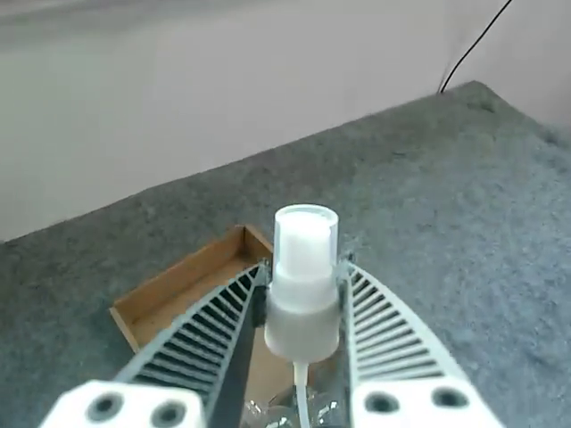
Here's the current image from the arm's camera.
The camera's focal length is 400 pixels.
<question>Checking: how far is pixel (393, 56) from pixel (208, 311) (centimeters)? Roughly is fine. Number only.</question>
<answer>55</answer>
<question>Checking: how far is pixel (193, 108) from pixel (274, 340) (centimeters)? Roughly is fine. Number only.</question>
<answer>38</answer>
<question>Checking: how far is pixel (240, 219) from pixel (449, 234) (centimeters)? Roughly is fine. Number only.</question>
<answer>24</answer>
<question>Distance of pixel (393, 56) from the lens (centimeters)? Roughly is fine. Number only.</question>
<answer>57</answer>
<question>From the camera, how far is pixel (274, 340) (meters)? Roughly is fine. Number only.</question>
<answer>0.13</answer>
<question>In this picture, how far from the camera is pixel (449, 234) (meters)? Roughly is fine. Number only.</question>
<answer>0.47</answer>
